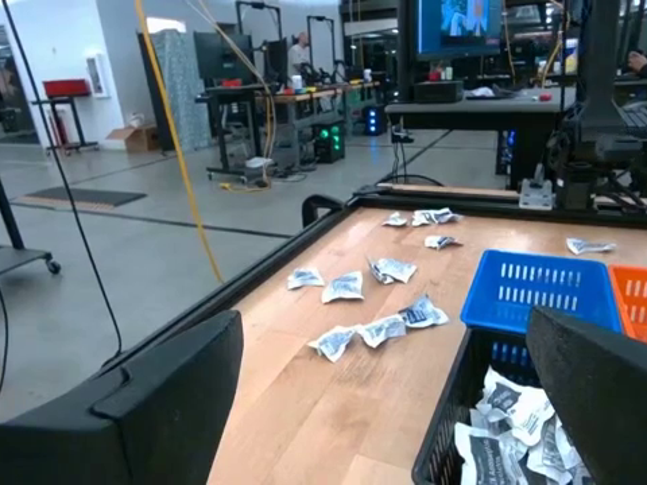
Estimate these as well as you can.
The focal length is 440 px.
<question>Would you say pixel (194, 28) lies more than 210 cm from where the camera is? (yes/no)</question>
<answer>Yes.</answer>
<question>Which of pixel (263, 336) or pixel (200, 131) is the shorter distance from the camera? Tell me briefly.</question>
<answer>Pixel (263, 336) is closest.</answer>
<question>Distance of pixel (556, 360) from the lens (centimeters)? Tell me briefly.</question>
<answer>Pixel (556, 360) sits about 9 cm away.</answer>
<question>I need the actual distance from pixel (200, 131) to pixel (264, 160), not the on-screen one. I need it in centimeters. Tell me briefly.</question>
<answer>Somewhere around 104 cm.</answer>
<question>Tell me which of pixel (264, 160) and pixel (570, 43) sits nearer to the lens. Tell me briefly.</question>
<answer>Looks like pixel (570, 43).</answer>
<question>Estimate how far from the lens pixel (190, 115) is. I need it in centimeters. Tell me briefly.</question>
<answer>462 cm, roughly.</answer>
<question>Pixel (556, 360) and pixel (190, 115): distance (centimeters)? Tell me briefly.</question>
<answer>Estimated: 494 cm.</answer>
